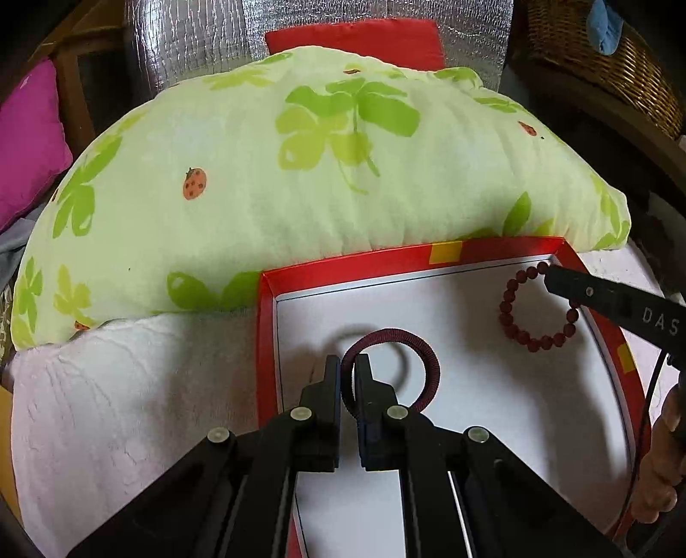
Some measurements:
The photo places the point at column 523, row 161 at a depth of 14.7 centimetres.
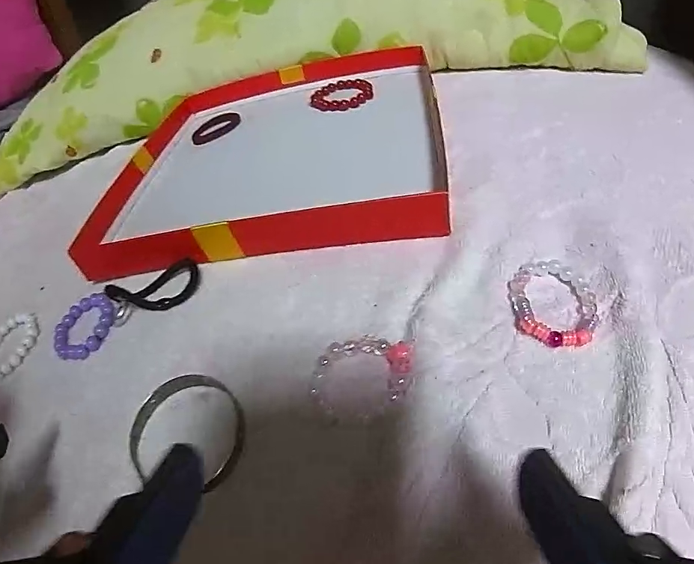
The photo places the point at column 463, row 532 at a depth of 14.8 centimetres.
